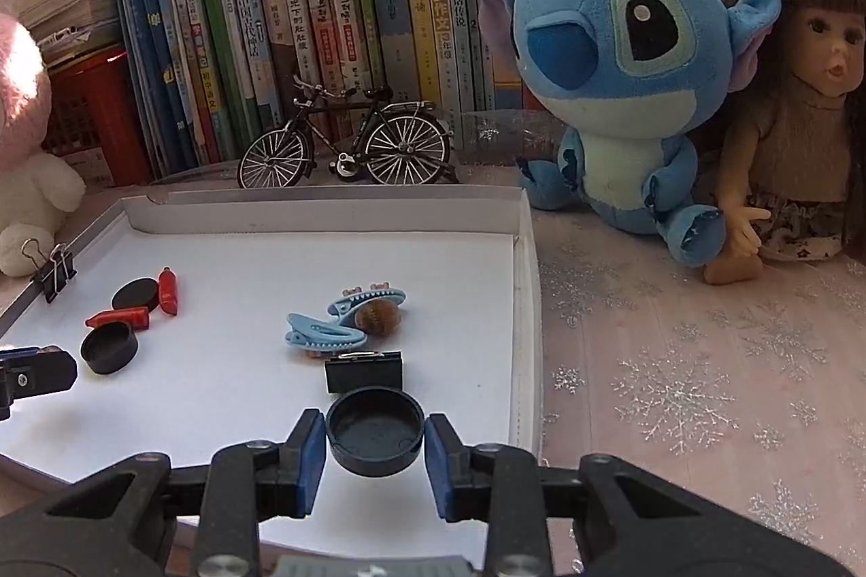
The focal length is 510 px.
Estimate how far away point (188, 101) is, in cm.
40.8
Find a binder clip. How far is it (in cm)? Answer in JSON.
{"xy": [56, 271], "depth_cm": 29.7}
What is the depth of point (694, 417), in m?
0.190
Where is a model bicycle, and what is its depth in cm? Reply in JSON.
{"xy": [400, 145], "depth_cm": 37.0}
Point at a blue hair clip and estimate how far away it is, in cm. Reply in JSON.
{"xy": [313, 335], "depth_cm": 24.0}
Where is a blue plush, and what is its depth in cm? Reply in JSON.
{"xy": [623, 41], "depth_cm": 20.6}
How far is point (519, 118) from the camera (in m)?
0.364
